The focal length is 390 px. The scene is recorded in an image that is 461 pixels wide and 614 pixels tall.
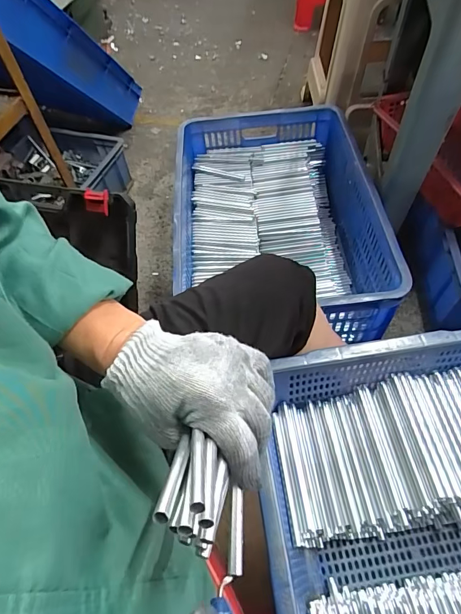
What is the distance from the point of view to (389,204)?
858 mm

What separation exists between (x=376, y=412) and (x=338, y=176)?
2.473 ft

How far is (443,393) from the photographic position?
499 mm

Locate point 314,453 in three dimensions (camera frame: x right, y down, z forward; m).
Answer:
(0.107, 0.184, 0.492)

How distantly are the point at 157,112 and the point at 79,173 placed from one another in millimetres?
522

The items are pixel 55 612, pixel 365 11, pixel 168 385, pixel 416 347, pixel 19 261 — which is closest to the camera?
pixel 55 612

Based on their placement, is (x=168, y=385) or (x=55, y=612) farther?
(x=168, y=385)

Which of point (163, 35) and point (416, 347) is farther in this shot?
point (163, 35)

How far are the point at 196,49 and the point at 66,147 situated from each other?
3.315 feet

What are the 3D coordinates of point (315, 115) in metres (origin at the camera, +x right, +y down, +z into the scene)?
(0.225, -0.508, 1.005)

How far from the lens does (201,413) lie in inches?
9.97

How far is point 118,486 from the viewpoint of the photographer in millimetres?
285

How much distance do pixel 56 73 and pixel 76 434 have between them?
1170 millimetres

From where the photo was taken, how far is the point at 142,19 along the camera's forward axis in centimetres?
205.1

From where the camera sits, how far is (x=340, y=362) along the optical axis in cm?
47.6

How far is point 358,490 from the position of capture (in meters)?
0.463

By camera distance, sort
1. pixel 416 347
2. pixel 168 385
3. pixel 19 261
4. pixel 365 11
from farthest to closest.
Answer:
pixel 365 11, pixel 416 347, pixel 19 261, pixel 168 385

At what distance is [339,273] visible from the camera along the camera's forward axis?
980 mm

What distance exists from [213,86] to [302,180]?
836mm

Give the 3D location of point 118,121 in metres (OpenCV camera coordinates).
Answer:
(-0.408, -0.677, 1.400)

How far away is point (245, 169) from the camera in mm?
1035

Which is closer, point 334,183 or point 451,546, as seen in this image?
point 451,546

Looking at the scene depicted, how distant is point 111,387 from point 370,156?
1.098m
